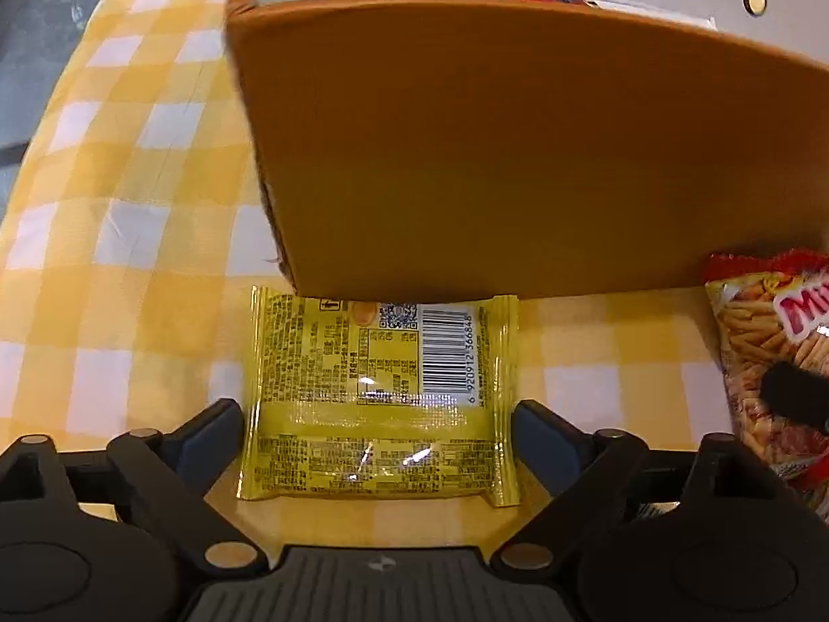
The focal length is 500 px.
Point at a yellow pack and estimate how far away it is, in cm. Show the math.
Position in the image: (362, 397)
Edge pixels: (378, 496), (383, 304)
Size in the image = √((383 - 378)² + (496 - 304)²) = 192 px
Real size ≈ 5.9 cm
Distance from the camera = focal length · real size / size in the image = 500 · 5.9 / 192 = 15.4 cm
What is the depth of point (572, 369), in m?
0.165
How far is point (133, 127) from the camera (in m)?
0.209
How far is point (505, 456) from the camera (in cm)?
14.5
